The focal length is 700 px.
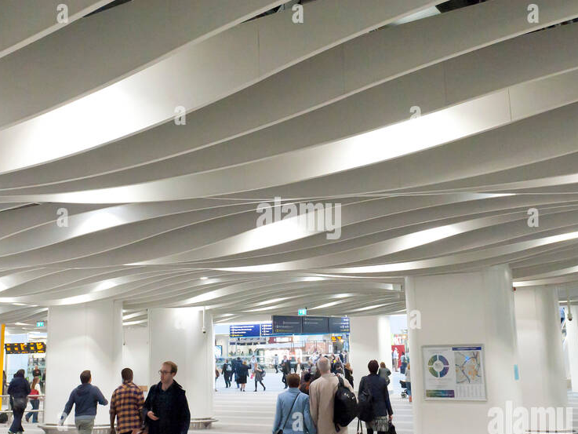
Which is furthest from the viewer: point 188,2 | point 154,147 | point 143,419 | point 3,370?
point 3,370

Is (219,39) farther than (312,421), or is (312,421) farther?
(312,421)

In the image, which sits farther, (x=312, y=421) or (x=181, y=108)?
(x=312, y=421)

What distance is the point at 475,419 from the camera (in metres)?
14.9

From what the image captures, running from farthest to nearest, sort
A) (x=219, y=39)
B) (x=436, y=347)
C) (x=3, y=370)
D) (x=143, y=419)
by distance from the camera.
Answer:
(x=3, y=370) → (x=436, y=347) → (x=143, y=419) → (x=219, y=39)

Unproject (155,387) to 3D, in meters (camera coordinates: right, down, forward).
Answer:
(-1.71, 2.18, 8.87)

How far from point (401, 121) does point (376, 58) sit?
91cm

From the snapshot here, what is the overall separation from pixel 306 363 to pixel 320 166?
138ft

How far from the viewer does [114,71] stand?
17.6 ft

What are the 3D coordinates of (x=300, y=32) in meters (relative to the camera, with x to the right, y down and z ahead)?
(0.09, -1.39, 5.37)

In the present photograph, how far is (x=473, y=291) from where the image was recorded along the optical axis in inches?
607

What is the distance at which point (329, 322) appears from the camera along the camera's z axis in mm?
38426

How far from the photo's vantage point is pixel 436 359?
614 inches

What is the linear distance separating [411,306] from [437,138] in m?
9.41

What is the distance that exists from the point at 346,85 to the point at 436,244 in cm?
828

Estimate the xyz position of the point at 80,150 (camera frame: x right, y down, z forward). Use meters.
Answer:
(-2.03, -0.64, 6.87)

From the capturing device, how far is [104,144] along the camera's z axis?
6611mm

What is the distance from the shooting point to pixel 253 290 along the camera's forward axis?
21.7 metres

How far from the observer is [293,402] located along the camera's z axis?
9.87m

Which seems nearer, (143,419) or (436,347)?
(143,419)

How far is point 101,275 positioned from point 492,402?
9.74 m

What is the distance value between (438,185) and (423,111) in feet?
7.92

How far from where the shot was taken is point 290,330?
118 feet
